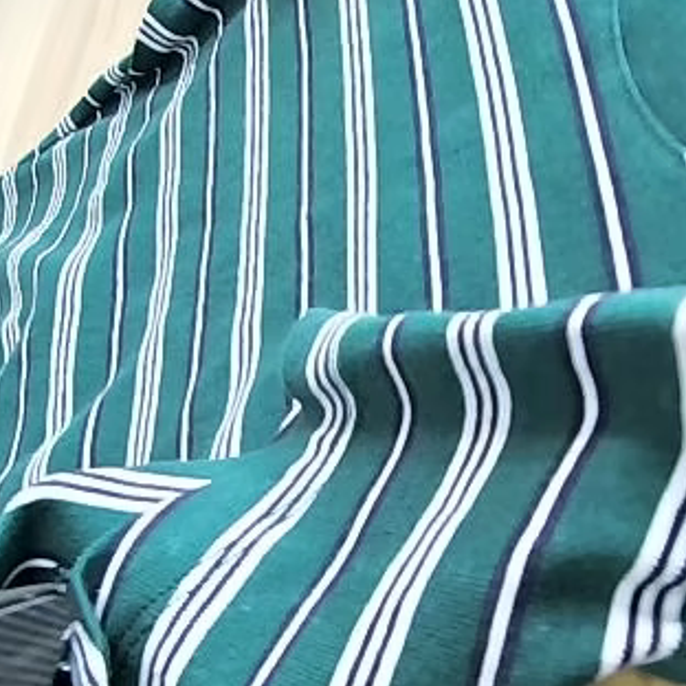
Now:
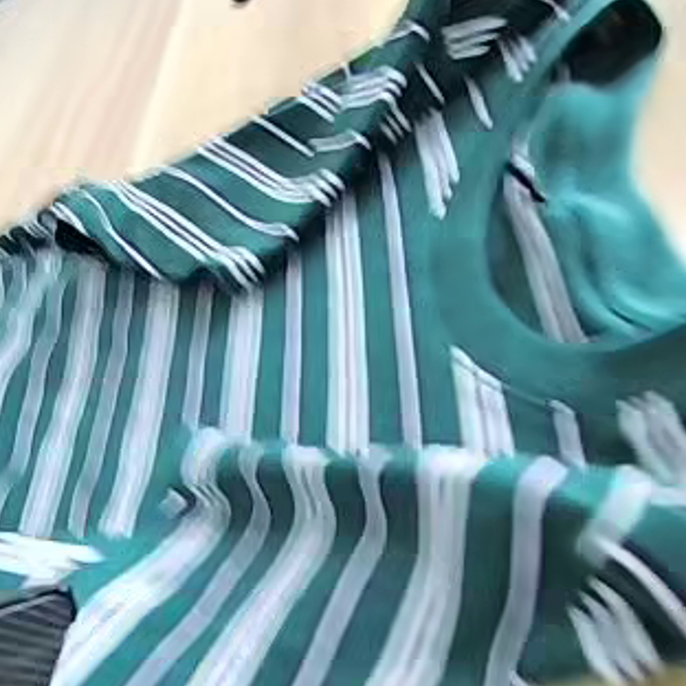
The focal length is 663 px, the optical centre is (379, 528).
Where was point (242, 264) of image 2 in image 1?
[358, 80]
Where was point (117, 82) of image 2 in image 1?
out of view
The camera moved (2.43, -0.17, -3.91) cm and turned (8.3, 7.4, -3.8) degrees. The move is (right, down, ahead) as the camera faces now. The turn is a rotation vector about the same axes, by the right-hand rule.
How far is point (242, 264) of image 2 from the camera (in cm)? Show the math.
In image 1: (358, 80)
Lens distortion: small
Corrected for the turn = (358, 80) rotated by (-8.3, -7.4, 3.8) degrees = (301, 202)
Disparity in y = 202 - 264 = -62 px
Pixels from centre = 202 - 528 = -326 px
Depth = (focal length * move down - pixels from centre * move ahead) / disparity = (663 * (-0.17) - (-326) * (-3.91)) / (-62) = (-112.71 - 1274.66) / (-62) = -1387.37 / (-62) = 22.4 cm
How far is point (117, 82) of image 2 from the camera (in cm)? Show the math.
In image 1: out of view, so can't triangulate
Depth ≈ 39.2 cm
